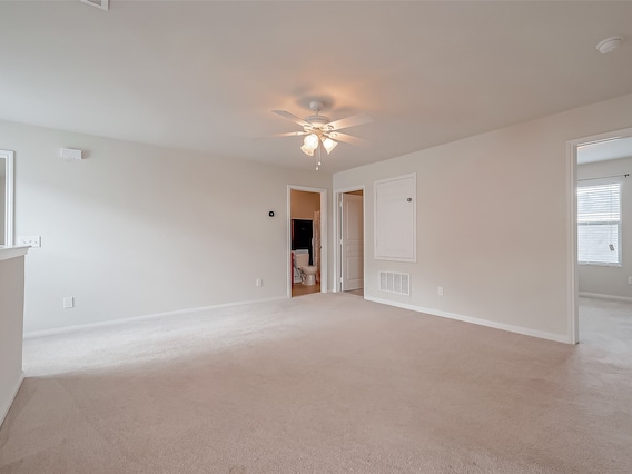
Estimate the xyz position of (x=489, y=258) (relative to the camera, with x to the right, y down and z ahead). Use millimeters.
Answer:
(2199, 278, 3880)

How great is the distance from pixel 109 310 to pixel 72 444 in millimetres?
2735

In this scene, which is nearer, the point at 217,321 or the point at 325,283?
the point at 217,321

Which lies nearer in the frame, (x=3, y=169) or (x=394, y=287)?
(x=3, y=169)

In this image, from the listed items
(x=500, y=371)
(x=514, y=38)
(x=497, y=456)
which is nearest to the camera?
(x=497, y=456)

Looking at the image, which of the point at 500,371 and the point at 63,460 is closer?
the point at 63,460

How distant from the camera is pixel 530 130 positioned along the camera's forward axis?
3.48 metres

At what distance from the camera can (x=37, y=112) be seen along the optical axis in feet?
10.6

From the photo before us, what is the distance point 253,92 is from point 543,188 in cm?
325

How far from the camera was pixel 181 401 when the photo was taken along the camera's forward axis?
2.13m

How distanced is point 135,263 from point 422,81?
13.5 ft

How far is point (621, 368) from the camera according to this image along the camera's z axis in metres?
2.57

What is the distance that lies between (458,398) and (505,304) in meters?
2.09

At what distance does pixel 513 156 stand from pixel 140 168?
4.82m

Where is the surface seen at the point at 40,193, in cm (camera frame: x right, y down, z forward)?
(-323, -51, 362)

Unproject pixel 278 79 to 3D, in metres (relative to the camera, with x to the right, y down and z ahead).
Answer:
(-0.31, -1.30, 2.54)

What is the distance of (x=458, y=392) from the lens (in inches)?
86.8

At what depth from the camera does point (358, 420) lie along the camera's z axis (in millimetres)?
1877

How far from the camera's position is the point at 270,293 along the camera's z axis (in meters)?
5.48

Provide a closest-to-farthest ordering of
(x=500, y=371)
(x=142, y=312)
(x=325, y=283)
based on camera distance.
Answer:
(x=500, y=371) → (x=142, y=312) → (x=325, y=283)

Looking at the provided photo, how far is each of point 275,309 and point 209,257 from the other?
1312 millimetres

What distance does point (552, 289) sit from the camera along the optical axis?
3.32 meters

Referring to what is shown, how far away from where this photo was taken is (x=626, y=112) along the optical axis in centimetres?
285
